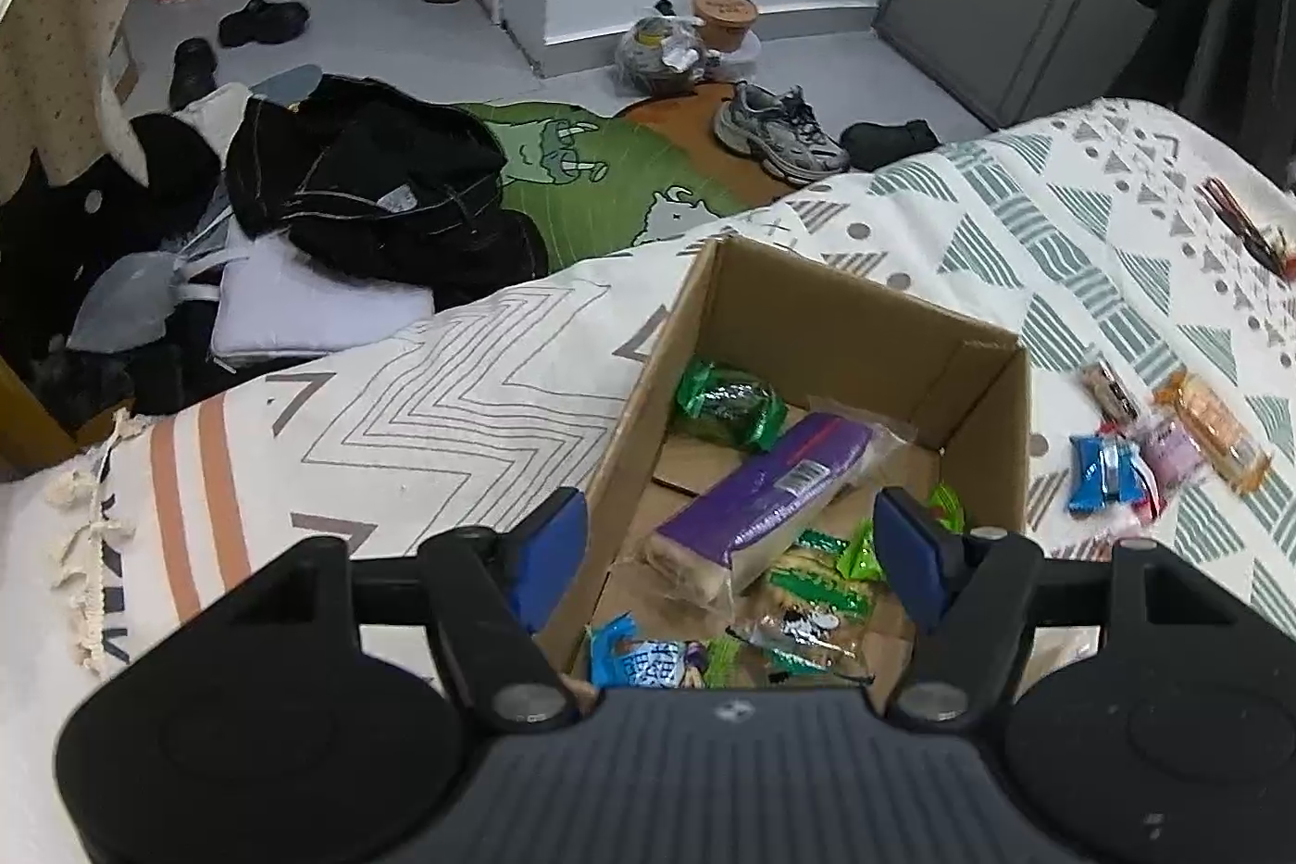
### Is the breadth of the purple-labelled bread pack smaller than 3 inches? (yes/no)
yes

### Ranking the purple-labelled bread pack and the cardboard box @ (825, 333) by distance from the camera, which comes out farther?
the cardboard box

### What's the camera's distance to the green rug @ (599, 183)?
43.4 inches

